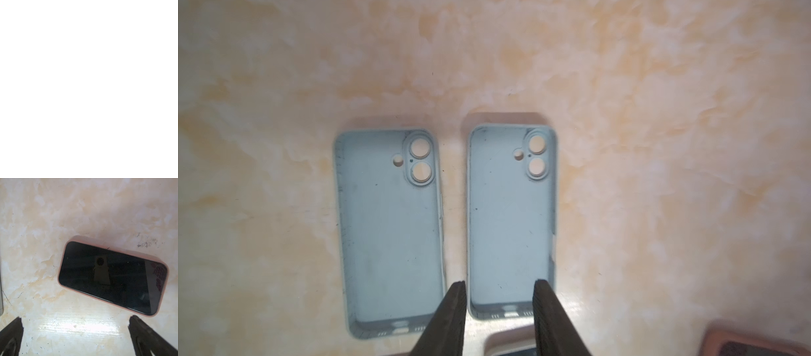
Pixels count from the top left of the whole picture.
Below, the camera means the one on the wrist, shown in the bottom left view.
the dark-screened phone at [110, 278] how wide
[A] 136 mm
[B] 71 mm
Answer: B
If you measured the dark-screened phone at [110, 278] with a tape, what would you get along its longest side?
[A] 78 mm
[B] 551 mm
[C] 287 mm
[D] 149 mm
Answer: D
